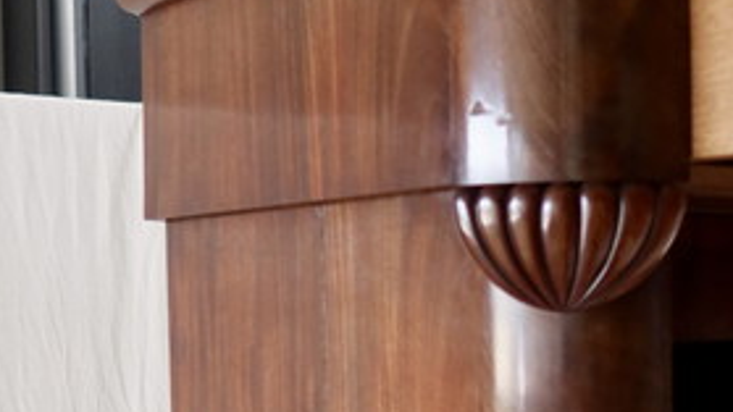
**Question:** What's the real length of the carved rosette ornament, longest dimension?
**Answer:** approximately 3.8 inches

